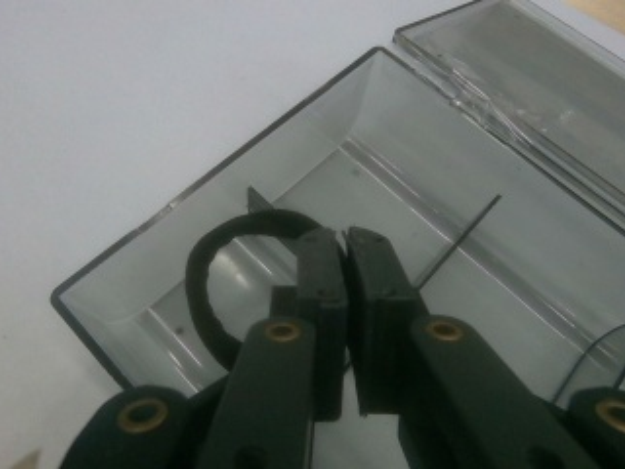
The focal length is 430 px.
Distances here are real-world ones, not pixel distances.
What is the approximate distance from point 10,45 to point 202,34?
0.08 m

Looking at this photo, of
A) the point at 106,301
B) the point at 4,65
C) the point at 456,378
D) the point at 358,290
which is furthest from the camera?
the point at 4,65

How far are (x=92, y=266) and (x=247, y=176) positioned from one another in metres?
0.05

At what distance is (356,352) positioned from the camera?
0.262ft

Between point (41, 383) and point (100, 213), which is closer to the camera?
point (41, 383)

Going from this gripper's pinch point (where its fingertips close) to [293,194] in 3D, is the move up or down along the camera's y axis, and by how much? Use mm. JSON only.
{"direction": "up", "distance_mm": 22}

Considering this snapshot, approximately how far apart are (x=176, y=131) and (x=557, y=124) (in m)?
0.17

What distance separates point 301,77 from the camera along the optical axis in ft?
0.63

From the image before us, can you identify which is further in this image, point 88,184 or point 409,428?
point 88,184

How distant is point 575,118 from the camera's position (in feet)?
0.65

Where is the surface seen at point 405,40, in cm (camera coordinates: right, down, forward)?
(3.1, -6.5, 14.2)

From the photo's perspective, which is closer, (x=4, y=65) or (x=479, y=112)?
(x=479, y=112)

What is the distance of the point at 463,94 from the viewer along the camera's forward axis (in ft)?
0.44

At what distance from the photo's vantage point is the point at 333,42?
0.20 meters

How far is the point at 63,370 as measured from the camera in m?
0.13

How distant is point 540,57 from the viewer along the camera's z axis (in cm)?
20.8

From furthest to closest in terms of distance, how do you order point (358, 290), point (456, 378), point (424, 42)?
point (424, 42) > point (358, 290) > point (456, 378)

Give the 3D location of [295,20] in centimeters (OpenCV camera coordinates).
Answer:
(-0.8, -10.5, 20.8)

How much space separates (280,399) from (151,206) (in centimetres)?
12.4

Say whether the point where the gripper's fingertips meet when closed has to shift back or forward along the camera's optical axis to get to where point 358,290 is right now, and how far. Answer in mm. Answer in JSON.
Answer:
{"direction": "back", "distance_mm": 32}

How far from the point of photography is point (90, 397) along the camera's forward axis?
0.13 metres

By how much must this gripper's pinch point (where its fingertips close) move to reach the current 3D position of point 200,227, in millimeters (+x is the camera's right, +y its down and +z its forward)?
(-39, -8, 13)

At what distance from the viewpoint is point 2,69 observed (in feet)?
0.59

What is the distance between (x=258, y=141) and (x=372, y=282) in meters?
0.06

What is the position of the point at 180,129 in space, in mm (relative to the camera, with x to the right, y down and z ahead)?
(-55, -43, 175)

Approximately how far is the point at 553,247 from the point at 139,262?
0.442ft

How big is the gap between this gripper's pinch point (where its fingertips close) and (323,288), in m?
0.04
